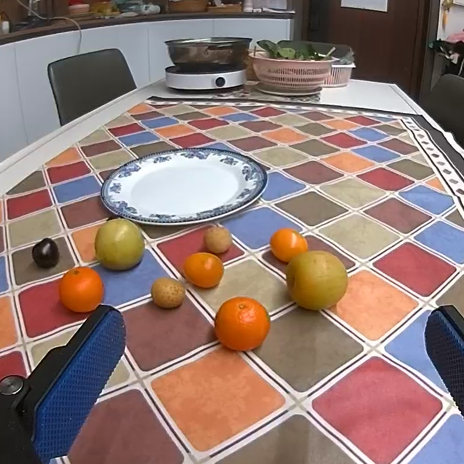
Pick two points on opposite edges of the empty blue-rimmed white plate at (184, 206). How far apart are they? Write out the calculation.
Real size ≈ 21.5 cm
Opposite edges: (99, 196), (266, 179)
Apparent size = √((266 - 99)² + (196 - 179)²) = 168 px
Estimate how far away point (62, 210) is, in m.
0.407
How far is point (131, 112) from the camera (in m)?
0.812
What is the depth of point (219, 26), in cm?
199.6
